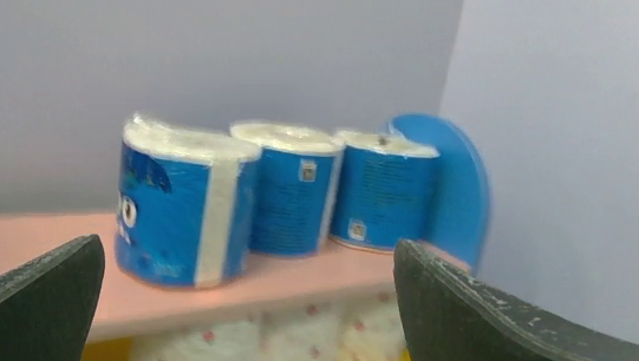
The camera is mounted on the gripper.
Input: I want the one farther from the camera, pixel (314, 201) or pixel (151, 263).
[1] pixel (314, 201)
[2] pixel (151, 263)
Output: [1]
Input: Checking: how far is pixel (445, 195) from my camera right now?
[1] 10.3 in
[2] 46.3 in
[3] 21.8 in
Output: [3]
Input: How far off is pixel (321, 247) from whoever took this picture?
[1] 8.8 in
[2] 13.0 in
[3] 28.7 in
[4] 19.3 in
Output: [4]
